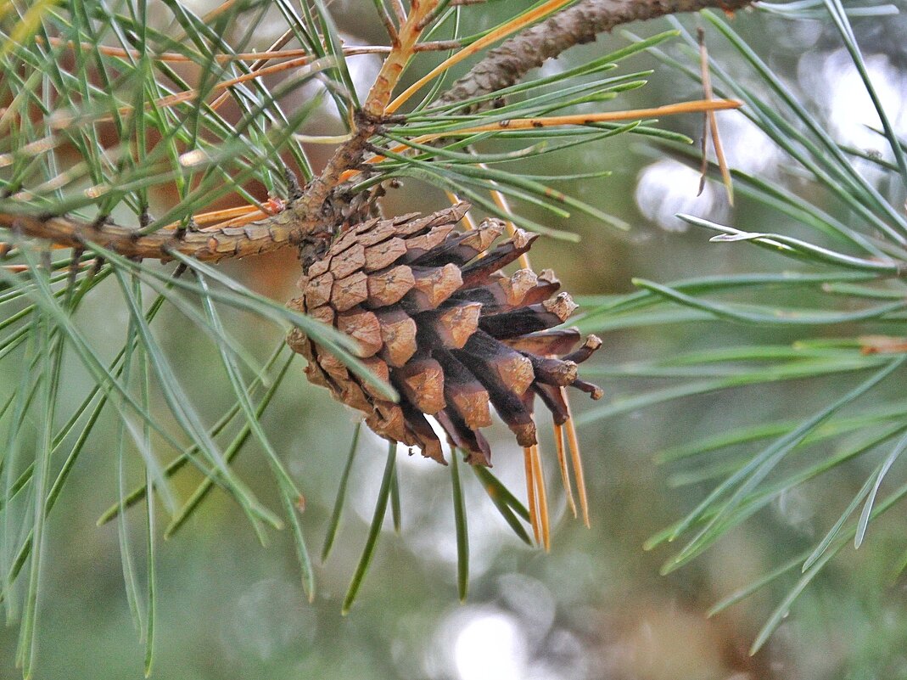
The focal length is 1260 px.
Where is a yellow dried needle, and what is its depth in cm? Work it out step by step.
Location: (564, 468)
Opposite edges: (556, 423), (574, 519)
Apparent span = √((574 − 556)² + (519 − 423)²) = 98 px
Physical span ≈ 1.7 cm
Distance from the camera = focal length × physical span / apparent span = 1260 × 1.7 / 98 = 21.9 cm
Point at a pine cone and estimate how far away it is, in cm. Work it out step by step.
Location: (443, 328)
Opposite edges: (306, 272), (601, 394)
Apparent span = √((601 − 306)² + (394 − 272)²) = 319 px
Physical span ≈ 4.7 cm
Distance from the camera = focal length × physical span / apparent span = 1260 × 4.7 / 319 = 18.6 cm
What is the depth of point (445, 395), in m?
0.187
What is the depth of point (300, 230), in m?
0.190
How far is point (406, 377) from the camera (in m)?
0.182
